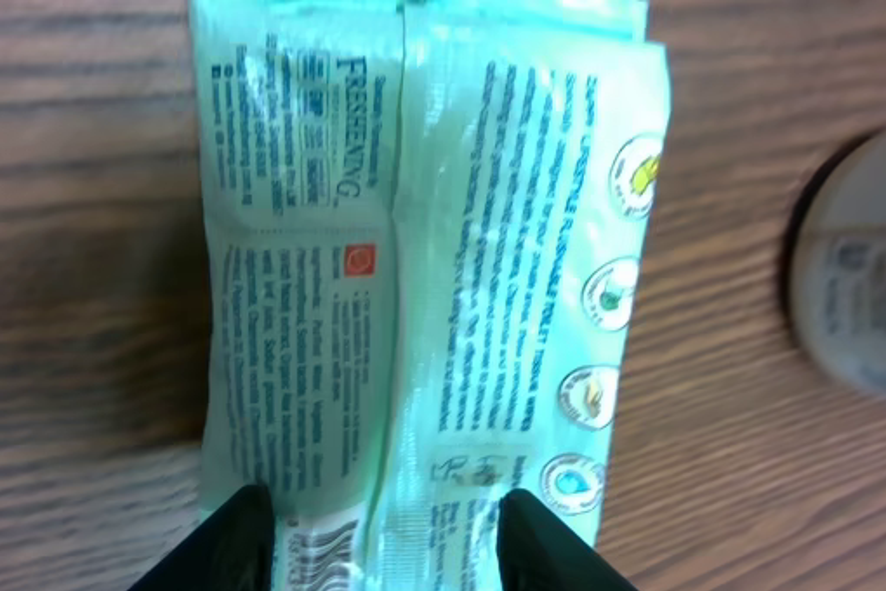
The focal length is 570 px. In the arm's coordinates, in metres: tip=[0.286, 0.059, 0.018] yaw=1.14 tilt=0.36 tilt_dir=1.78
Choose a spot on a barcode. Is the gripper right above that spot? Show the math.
Barcode: pixel (320, 553)
Where the gripper would land: (377, 494)
Error right in the image ~ -0.011 m
Error up in the image ~ -0.009 m
Image right, in the arm's axes = (cos(yaw), sin(yaw)) = (cos(1.14), sin(1.14)) = (0.418, 0.909)
Image up, in the arm's axes = (-sin(yaw), cos(yaw)) = (-0.909, 0.418)
Move = error right * image right + error up * image up = -0.011 * (0.418, 0.909) + (-0.009) * (-0.909, 0.418) = (0.004, -0.014) m
New position = tip + move = (0.286, 0.059) + (0.004, -0.014) = (0.290, 0.045) m
Distance to move = sqrt(0.004**2 + (-0.014)**2) = 0.015 m
Lined up (within 0.02 m)? 0.015 < 0.02, so yes
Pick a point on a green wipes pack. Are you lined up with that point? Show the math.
Green wipes pack: pixel (433, 136)
Where the gripper would land: (377, 494)
Error right in the image ~ 0.009 m
Error up in the image ~ 0.062 m
Image right, in the arm's axes = (cos(yaw), sin(yaw)) = (cos(1.14), sin(1.14)) = (0.418, 0.909)
Image up, in the arm's axes = (-sin(yaw), cos(yaw)) = (-0.909, 0.418)
Move = error right * image right + error up * image up = 0.009 * (0.418, 0.909) + 0.062 * (-0.909, 0.418) = (-0.053, 0.034) m
New position = tip + move = (0.286, 0.059) + (-0.053, 0.034) = (0.233, 0.093) m
Distance to move = sqrt((-0.053)**2 + 0.034**2) = 0.063 m
Lined up (within 0.02 m)? 0.063 >= 0.02, so no
